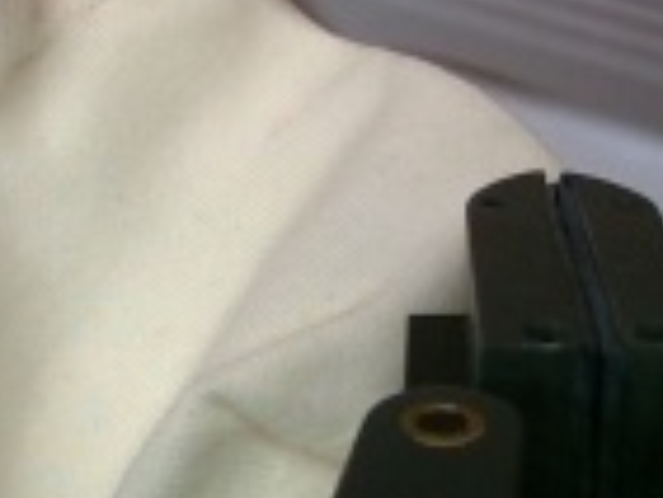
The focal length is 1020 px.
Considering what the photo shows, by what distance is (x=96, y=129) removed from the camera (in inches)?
4.87

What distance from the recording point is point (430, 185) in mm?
107

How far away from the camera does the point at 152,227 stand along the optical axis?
11.9 cm

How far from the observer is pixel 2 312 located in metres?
0.12

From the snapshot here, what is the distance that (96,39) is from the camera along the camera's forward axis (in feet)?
0.42

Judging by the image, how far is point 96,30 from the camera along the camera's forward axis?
0.13 metres

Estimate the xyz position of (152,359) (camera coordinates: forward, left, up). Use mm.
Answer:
(110, 18, -11)

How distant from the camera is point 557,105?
129 mm

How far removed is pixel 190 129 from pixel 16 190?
21mm

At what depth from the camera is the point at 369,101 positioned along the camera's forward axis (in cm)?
11.7

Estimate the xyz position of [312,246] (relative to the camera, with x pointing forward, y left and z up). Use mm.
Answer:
(109, 2, 0)

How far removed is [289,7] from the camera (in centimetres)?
14.0

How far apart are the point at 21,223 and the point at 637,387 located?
0.07 m

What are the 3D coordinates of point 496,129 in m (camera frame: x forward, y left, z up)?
(0.108, -0.018, 0.013)

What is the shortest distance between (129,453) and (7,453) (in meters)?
0.01
